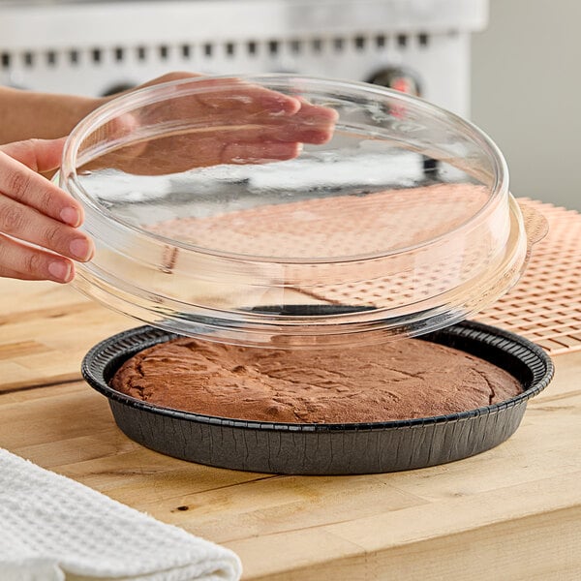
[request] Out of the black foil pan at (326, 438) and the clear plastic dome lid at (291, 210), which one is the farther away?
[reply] The clear plastic dome lid is further away.
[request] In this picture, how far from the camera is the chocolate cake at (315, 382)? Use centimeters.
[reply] I'd estimate 81.9 centimeters.
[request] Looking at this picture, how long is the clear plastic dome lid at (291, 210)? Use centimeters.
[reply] It's 24.9 centimeters long.
